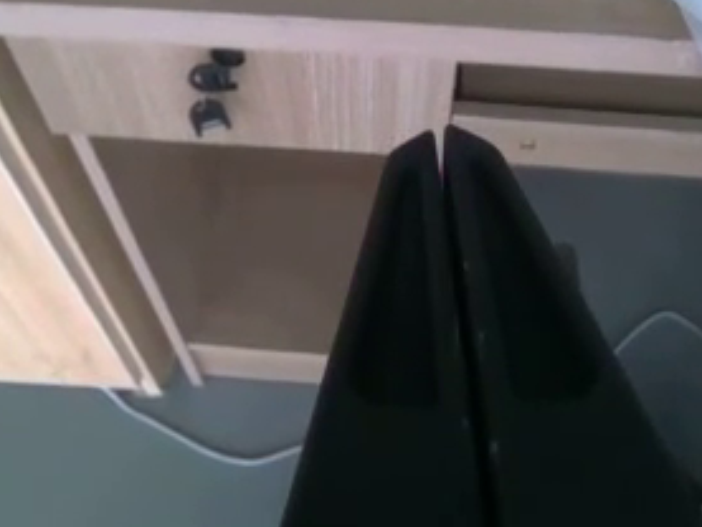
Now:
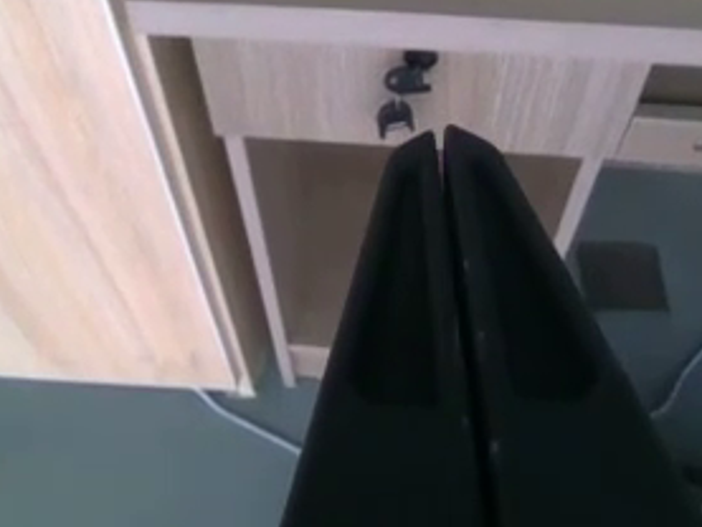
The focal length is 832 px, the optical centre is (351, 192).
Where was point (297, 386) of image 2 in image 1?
[205, 385]
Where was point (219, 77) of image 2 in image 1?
[40, 76]
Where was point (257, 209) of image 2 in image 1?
[118, 207]
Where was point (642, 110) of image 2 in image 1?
[463, 108]
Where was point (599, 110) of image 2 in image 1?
[416, 108]
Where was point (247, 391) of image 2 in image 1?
[152, 390]
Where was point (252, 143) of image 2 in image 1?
[96, 141]
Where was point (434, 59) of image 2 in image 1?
[241, 58]
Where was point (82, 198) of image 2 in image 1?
out of view
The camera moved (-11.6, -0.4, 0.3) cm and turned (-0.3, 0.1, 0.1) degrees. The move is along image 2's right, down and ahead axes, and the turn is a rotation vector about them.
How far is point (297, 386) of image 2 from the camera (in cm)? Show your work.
In image 1: (205, 385)
Lens distortion: small
With the camera's turn undone = (205, 385) rotated by (0.3, -0.1, -0.1) degrees = (204, 381)
Parallax in x = 204 - 297 = -93 px
Pixels from centre = 204 - 351 = -147 px
Depth = (focal length * move right - pixels from centre * move ahead) / parallax = (832 * (-11.6) - (-147) * 0.3) / (-93) = (-9651.2 - (-44.1)) / (-93) = -9607.1 / (-93) = 103.3 cm
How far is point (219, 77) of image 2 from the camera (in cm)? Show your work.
In image 1: (40, 76)
Lens distortion: small
With the camera's turn undone = (40, 76) rotated by (0.3, -0.1, -0.1) degrees = (38, 72)
Parallax in x = 38 - 219 = -181 px
Pixels from centre = 38 - 351 = -313 px
Depth = (focal length * move right - pixels from centre * move ahead) / parallax = (832 * (-11.6) - (-313) * 0.3) / (-181) = (-9651.2 - (-93.9)) / (-181) = -9557.3 / (-181) = 52.8 cm
